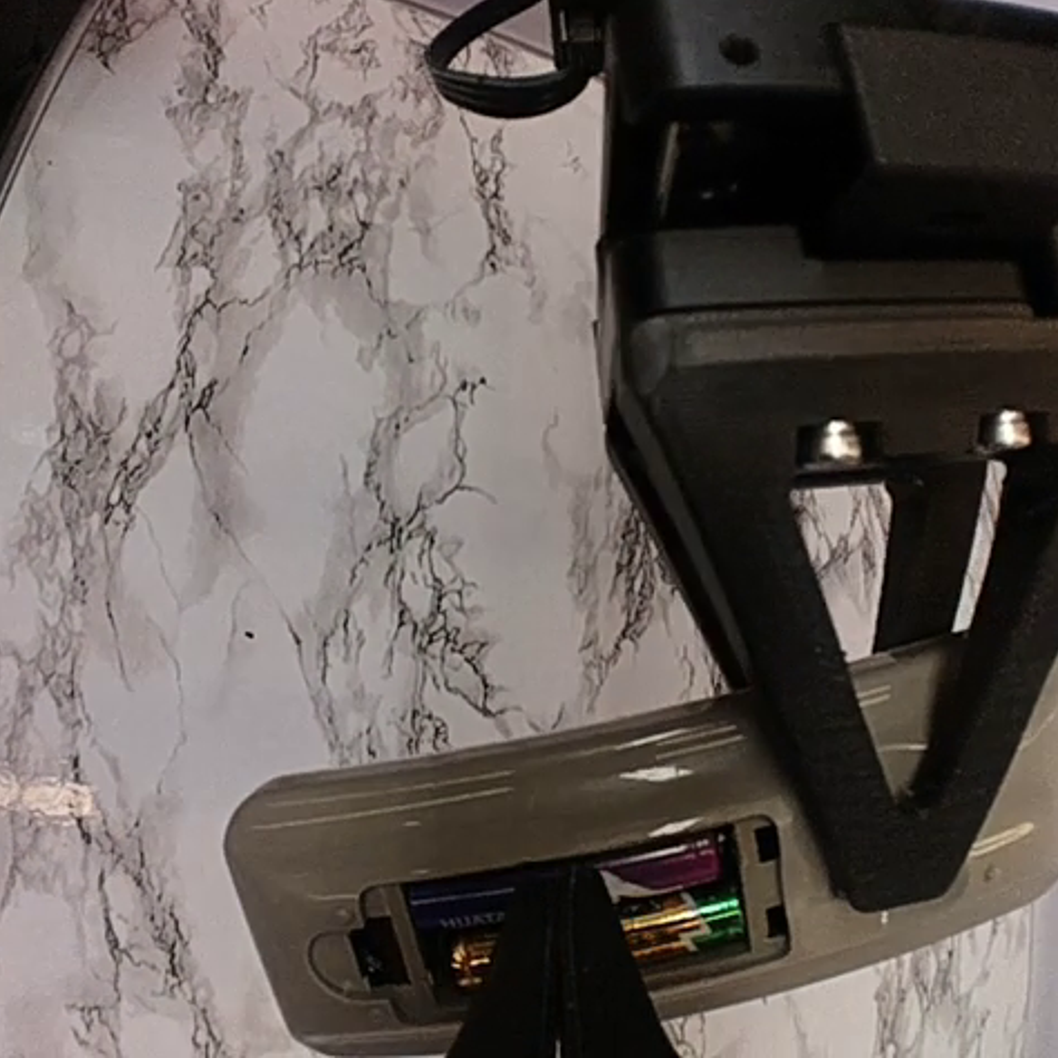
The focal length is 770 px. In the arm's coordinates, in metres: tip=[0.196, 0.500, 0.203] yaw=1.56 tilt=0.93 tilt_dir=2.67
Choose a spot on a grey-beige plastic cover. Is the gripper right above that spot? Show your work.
Grey-beige plastic cover: pixel (318, 840)
Where the gripper would land: (557, 901)
Error right in the image ≈ -0.029 m
Error up in the image ≈ 0.008 m
Image right, in the arm's axes = (cos(yaw), sin(yaw)) = (cos(1.56), sin(1.56)) = (0.011, 1.000)
Image up, in the arm's axes = (-sin(yaw), cos(yaw)) = (-1.000, 0.011)
Move = error right × image right + error up × image up = -0.029 × (0.011, 1.000) + 0.008 × (-1.000, 0.011) = (-0.008, -0.029) m
Goal = tip + move = (0.196, 0.500) + (-0.008, -0.029) = (0.188, 0.471) m
Distance to move = √((-0.008)² + (-0.029)²) = 0.030 m
Lined up (within 0.02 m)? 0.030 ≥ 0.02, so no
